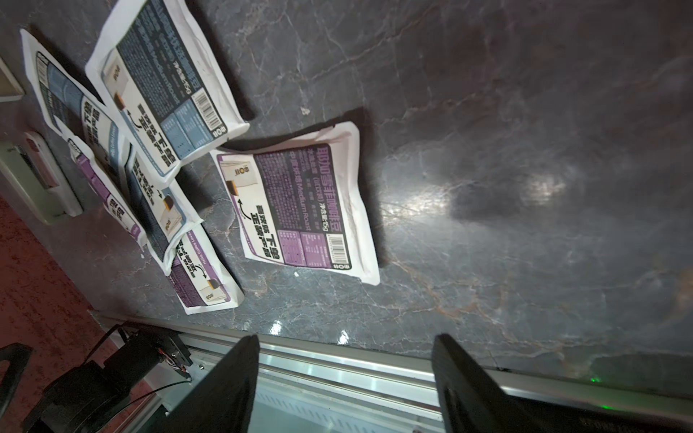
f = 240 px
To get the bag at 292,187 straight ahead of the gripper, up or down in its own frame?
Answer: up
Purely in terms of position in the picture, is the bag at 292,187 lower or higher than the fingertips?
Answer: higher
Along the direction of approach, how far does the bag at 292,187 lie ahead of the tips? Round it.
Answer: 8 centimeters
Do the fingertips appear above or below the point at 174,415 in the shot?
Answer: above
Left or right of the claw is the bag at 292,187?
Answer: left
